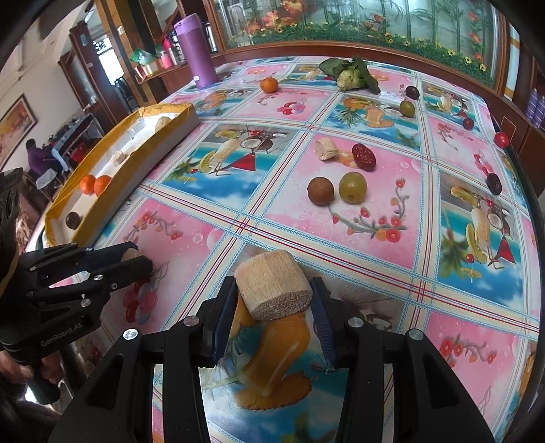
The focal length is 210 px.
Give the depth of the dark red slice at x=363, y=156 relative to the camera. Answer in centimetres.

It's about 16.9 centimetres away.

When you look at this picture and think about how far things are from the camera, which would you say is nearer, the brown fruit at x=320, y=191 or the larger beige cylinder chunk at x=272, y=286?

The larger beige cylinder chunk is nearer.

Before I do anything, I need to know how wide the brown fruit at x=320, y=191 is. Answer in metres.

0.020 metres wide.

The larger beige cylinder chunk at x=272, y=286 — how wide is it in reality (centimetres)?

Looks like 3.5 centimetres.

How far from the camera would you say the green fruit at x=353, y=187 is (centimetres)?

Close to 14.6 centimetres.

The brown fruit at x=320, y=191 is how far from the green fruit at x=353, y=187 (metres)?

roughly 0.026 metres

